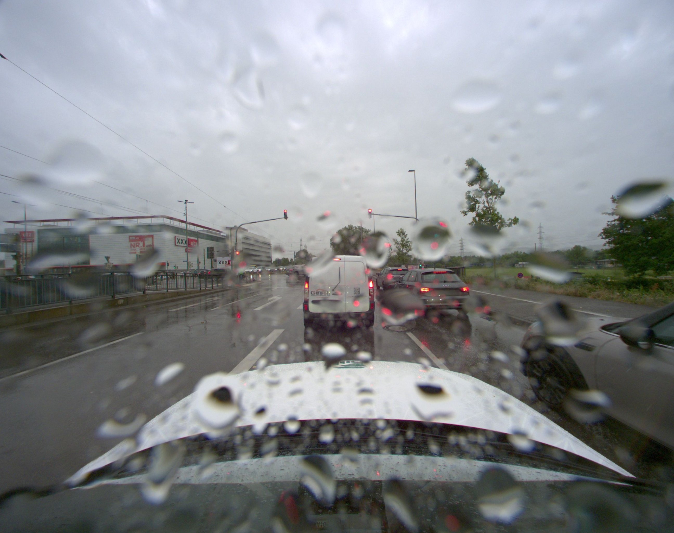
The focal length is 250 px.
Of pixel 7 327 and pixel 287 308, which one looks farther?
pixel 7 327

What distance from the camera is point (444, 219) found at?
22.3 m

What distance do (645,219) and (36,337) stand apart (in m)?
51.0

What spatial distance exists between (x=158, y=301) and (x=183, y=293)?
2486mm

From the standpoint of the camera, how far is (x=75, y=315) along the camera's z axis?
7732 mm

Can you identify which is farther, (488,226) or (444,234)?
(444,234)

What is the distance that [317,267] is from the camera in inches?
234

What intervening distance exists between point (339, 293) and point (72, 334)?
332 inches

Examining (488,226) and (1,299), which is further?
(488,226)

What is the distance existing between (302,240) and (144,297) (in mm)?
8845

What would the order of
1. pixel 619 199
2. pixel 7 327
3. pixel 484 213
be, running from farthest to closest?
pixel 619 199 > pixel 484 213 > pixel 7 327

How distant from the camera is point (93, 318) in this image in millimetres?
7716

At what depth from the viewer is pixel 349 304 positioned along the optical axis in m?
5.85

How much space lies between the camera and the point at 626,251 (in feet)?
110

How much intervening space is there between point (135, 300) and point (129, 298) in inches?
9.2

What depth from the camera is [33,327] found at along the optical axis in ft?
21.0

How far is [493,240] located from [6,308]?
2110cm

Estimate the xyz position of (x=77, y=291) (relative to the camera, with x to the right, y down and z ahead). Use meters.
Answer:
(-8.42, 0.83, 8.03)

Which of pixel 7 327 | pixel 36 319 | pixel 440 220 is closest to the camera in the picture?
pixel 7 327

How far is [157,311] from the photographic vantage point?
11.1 metres

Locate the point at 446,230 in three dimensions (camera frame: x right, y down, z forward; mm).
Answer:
(9312, -3002, 22409)

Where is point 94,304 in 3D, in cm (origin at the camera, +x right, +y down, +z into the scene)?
(-829, 131, 845)

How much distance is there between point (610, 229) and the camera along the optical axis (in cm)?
2997
